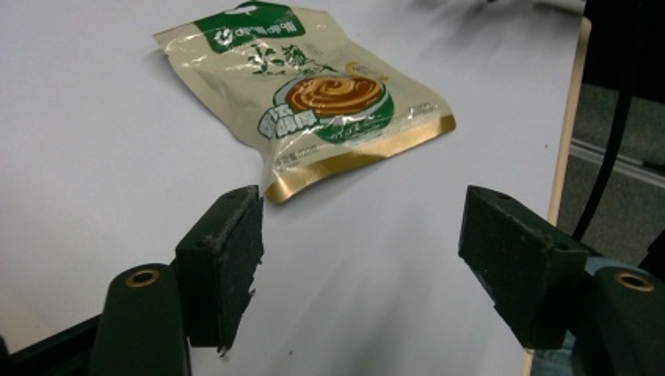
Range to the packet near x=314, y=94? 7.4 in
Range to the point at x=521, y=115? 8.7 in
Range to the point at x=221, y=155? 7.4 in
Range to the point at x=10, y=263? 5.6 in
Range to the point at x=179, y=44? 9.0 in
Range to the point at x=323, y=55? 9.9 in
